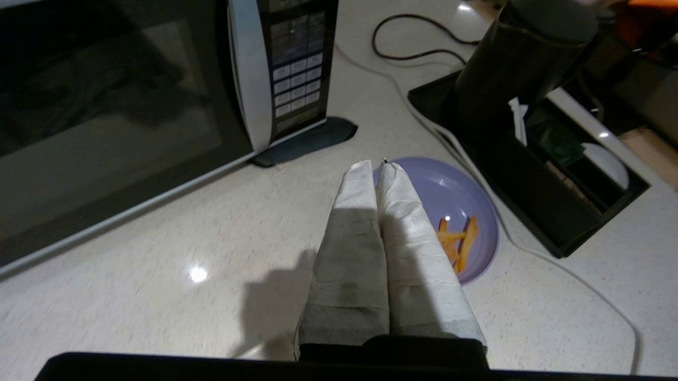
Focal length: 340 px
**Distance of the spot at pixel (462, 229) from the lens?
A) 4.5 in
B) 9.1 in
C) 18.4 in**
C) 18.4 in

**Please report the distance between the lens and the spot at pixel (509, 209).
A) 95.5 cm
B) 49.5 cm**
B) 49.5 cm

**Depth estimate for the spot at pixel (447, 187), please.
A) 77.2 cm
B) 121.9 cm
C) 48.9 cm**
C) 48.9 cm

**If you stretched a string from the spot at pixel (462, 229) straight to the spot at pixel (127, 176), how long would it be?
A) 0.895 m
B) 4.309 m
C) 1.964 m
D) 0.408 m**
D) 0.408 m

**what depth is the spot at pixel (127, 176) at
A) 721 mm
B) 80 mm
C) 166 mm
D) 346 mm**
D) 346 mm

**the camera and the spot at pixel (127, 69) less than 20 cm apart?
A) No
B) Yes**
A) No

